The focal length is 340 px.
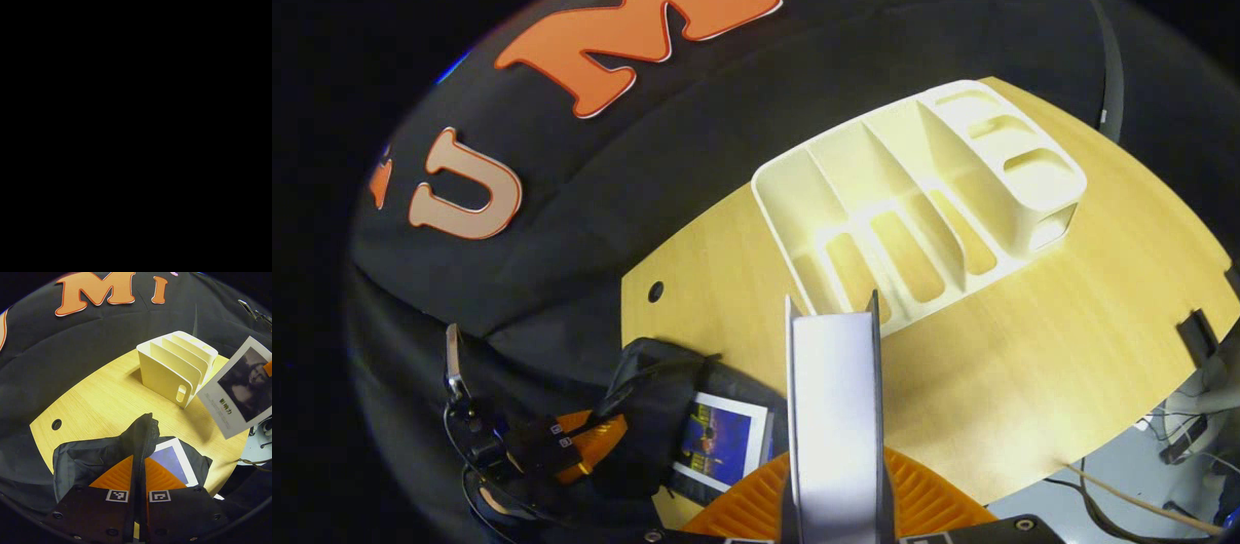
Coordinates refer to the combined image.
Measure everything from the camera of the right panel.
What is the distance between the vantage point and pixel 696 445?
1.424 ft

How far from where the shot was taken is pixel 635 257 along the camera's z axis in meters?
0.835

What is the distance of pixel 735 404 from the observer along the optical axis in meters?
0.426

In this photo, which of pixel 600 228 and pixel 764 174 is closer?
pixel 764 174

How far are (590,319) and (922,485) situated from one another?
3.542 feet

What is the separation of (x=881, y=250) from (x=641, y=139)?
46.4cm

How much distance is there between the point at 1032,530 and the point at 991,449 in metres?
0.319

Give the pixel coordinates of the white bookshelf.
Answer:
(927, 204)

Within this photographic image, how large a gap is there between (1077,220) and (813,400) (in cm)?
46.6

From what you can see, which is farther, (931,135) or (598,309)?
(598,309)

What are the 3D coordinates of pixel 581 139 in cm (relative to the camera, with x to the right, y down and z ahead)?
(-31.7, -26.9, 48.0)

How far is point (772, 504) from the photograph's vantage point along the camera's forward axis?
0.086m

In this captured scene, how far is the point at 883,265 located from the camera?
440mm

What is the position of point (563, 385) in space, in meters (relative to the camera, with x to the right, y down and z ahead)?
(-0.624, 0.361, 0.852)

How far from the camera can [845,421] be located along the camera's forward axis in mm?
105

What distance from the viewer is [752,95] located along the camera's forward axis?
504mm

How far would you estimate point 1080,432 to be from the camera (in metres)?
0.187

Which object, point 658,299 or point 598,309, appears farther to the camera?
point 598,309
